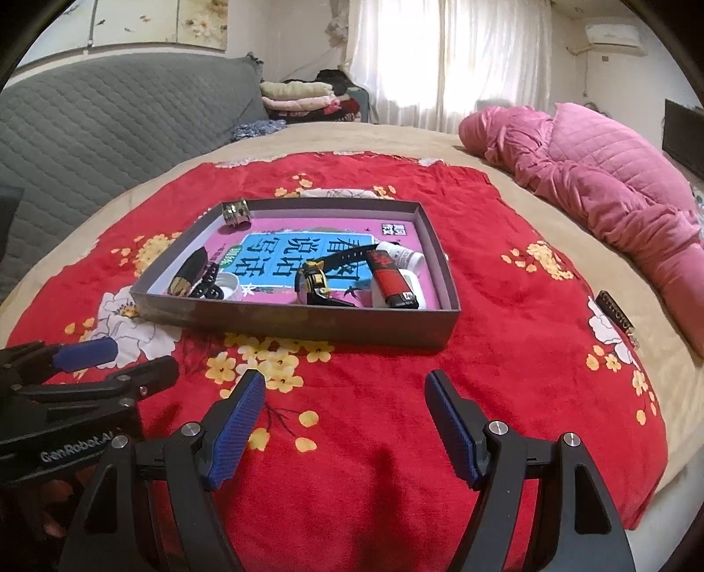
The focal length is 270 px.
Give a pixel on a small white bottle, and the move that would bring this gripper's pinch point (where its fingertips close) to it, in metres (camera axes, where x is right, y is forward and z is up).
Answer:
[402, 255], offset (0.052, 0.123, 0.080)

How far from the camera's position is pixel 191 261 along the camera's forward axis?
25.6 centimetres

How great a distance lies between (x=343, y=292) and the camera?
0.814ft

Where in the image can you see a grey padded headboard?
(110, 132)

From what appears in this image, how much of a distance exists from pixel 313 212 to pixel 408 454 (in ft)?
1.074

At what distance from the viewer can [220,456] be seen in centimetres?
6.5

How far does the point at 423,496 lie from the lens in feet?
0.388

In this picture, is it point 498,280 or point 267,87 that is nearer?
point 498,280

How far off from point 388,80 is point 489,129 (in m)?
1.933

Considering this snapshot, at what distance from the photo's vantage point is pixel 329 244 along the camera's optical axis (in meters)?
0.315

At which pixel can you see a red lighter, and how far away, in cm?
(392,280), 21.0 cm

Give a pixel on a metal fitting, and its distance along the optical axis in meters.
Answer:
(236, 212), 0.333 meters

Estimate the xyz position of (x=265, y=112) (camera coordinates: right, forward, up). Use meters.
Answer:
(-0.567, 1.494, 1.312)

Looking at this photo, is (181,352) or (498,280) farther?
(498,280)

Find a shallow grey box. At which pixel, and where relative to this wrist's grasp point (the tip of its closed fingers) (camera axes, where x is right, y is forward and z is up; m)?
(308, 321), offset (-0.030, 0.071, 0.022)

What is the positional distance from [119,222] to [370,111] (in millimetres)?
2611

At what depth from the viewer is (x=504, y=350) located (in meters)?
0.199

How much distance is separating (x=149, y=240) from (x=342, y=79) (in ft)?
8.531

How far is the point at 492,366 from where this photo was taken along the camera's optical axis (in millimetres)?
187

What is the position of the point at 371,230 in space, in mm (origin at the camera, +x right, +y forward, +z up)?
(32, 343, 92)

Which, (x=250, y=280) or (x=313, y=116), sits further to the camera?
(x=313, y=116)

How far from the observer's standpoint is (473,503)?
0.110m
